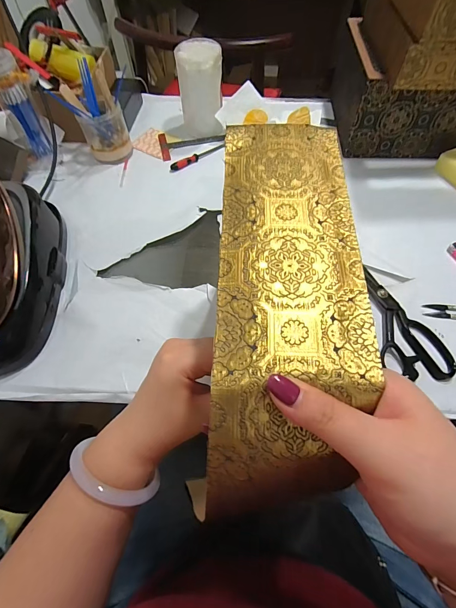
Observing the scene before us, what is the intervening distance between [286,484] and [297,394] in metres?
0.275

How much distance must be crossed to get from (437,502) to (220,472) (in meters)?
0.102

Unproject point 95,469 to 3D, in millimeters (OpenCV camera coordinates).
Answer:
(-114, 142, 280)

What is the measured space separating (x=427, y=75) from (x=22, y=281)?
0.645m

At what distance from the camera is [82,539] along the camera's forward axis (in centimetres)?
26.9

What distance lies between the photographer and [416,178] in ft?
1.984

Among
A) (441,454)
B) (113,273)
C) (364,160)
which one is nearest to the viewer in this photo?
(441,454)

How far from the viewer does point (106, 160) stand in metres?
0.632

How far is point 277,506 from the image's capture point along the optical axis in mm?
381

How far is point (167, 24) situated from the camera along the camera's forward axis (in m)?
1.407

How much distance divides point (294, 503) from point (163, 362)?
254 mm

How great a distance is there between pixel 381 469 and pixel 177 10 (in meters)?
1.861

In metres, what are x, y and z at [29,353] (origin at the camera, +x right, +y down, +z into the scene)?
(-0.273, 0.068, 0.448)

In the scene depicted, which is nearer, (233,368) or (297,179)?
(233,368)

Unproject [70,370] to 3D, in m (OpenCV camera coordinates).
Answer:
(-0.212, 0.090, 0.439)

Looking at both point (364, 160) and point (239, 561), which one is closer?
point (239, 561)

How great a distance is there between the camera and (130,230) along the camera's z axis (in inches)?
21.67

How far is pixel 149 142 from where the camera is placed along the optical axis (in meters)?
0.668

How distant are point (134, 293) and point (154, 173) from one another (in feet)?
0.893

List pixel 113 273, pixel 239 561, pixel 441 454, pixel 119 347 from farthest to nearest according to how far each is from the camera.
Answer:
pixel 113 273 > pixel 119 347 > pixel 239 561 > pixel 441 454

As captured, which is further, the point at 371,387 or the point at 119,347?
the point at 119,347

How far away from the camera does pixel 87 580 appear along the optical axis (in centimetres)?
26.9

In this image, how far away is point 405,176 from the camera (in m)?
0.608
